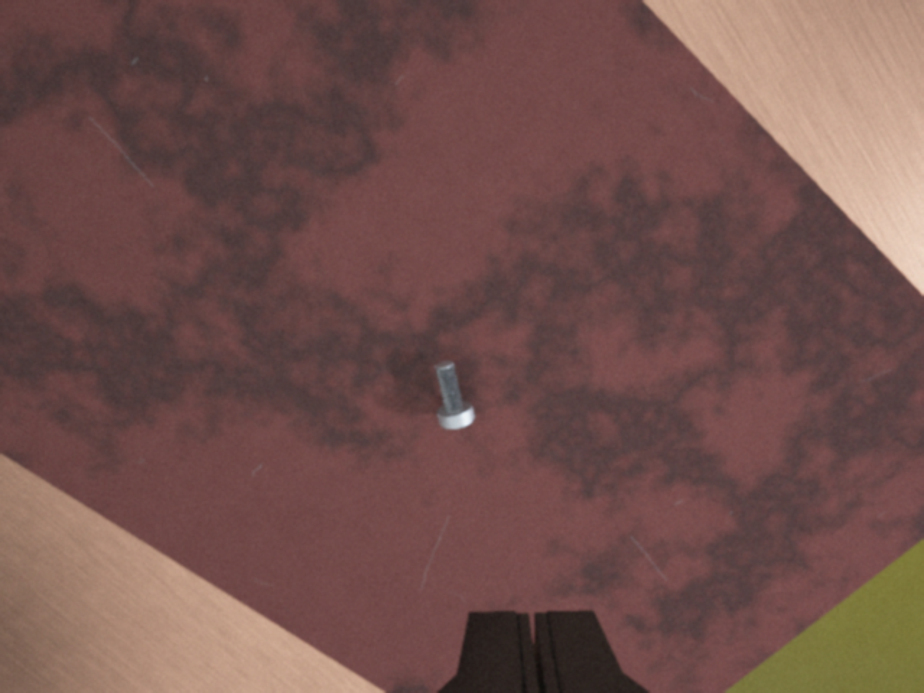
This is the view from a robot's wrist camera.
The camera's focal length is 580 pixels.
the bolt left or right of hand: Left
the bolt camera depth: 10 in
distance, fingertips to the spot at pixel (558, 153): 7 in
claw alignment to the spot at pixel (159, 120): Left 5 in, up 4 in
the spot at pixel (256, 553) left/right of gripper: Left
distance camera to the spot at pixel (256, 553): 11 in
forward gripper travel left to the spot at pixel (159, 120): 6 in
